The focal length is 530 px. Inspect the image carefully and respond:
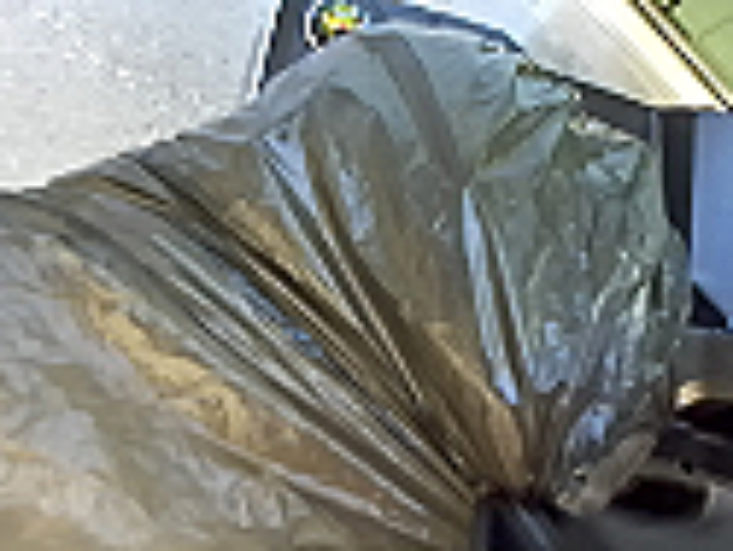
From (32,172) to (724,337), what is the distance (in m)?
0.75

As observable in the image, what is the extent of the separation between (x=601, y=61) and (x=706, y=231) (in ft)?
1.44

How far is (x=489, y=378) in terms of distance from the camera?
0.388 feet

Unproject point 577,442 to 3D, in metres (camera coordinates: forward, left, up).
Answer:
(0.123, -0.050, -0.040)

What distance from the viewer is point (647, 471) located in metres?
0.24

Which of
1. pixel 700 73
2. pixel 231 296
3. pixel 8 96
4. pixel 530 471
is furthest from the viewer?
pixel 700 73

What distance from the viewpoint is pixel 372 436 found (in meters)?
0.12

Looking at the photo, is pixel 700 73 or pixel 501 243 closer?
pixel 501 243

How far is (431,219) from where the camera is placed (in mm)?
135

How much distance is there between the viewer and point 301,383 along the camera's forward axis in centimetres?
12.8

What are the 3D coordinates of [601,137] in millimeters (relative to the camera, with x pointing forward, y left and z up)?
(165, -75, 44)

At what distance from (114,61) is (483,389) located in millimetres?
740

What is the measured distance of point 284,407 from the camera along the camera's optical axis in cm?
12.7

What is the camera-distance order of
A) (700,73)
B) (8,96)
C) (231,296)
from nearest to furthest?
(231,296) < (8,96) < (700,73)

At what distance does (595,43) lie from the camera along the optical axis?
80.6 cm

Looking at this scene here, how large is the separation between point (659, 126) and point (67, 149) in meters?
0.70

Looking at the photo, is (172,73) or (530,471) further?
(172,73)

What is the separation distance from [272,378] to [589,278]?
85 mm

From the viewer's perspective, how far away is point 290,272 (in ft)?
0.46

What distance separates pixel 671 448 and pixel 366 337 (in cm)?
18.7

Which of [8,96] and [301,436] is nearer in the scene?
[301,436]

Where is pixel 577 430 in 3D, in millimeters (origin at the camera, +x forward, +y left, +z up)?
(123, -50, -37)

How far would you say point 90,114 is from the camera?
701 mm
